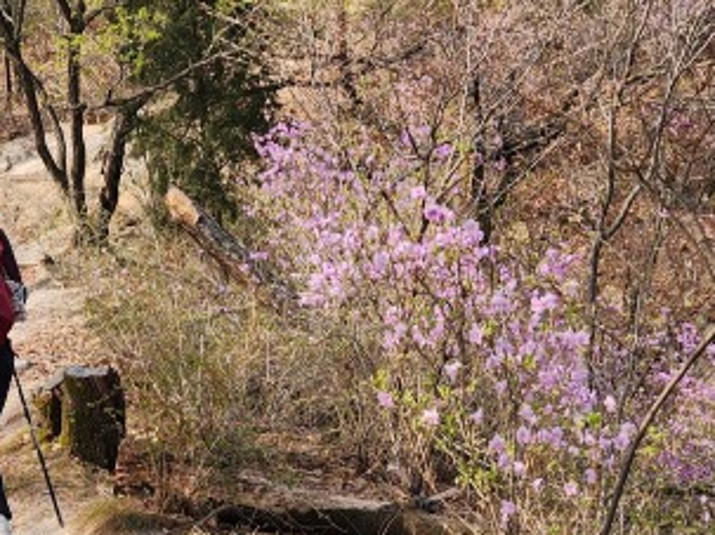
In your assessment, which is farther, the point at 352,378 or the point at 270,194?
the point at 270,194

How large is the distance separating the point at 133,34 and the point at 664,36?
20.9ft

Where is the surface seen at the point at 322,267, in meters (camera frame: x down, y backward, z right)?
(0.01, -5.80, -0.19)

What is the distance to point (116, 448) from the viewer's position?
7355mm

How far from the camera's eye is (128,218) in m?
17.5

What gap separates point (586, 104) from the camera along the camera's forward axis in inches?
418

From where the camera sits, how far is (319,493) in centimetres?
629

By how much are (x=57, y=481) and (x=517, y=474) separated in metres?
4.55

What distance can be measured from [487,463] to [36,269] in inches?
645

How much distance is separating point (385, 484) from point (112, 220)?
994 centimetres

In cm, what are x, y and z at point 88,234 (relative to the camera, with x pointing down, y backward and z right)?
(-39, -1406, -330)

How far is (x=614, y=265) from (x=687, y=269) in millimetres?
2334

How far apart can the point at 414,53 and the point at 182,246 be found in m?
3.32

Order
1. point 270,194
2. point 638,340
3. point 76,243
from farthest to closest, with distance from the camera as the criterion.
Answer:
point 76,243, point 270,194, point 638,340

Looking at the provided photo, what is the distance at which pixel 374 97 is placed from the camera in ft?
39.2

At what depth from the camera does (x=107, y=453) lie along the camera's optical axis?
734 centimetres

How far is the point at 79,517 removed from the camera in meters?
6.54

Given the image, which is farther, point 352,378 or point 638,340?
point 352,378

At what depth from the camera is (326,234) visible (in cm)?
589

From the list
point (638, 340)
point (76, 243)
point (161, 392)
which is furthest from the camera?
point (76, 243)

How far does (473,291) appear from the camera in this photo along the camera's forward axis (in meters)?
4.07

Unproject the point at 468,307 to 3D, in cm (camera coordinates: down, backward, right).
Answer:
(15, -416, 37)
